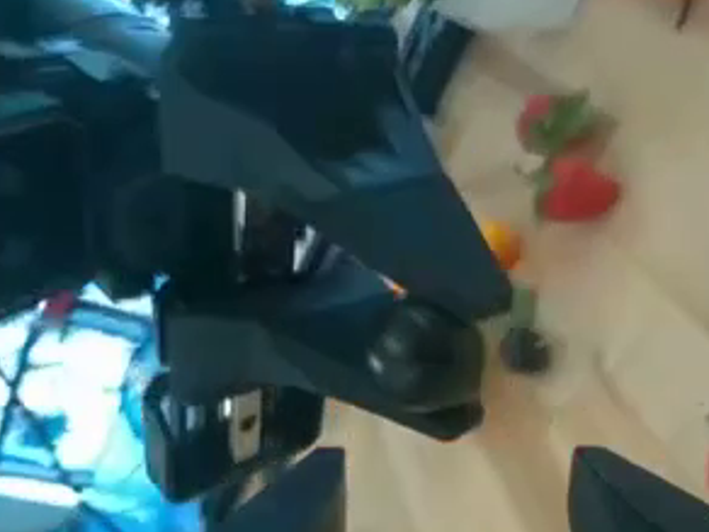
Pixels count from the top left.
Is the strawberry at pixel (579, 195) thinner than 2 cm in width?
No
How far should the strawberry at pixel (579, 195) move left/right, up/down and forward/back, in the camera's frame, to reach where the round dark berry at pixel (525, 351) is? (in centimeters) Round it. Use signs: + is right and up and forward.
[-2, -7, +1]
